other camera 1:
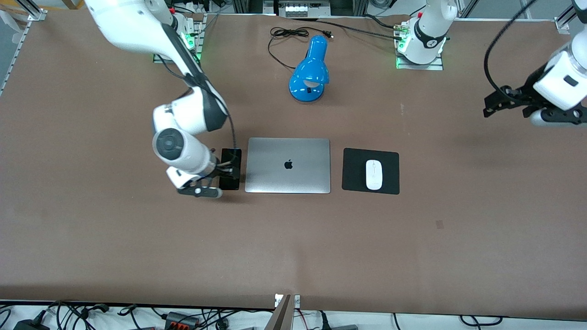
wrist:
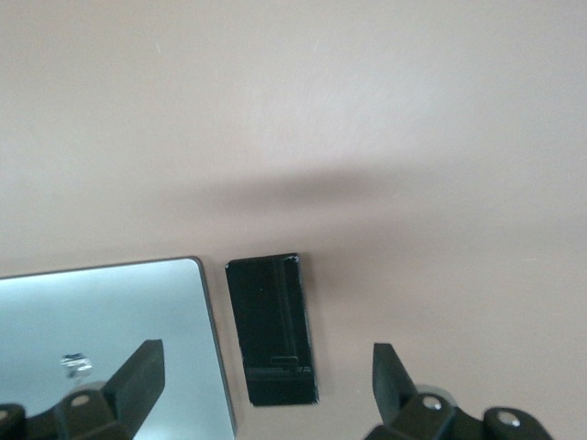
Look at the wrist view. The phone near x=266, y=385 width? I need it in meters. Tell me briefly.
roughly 0.069 meters
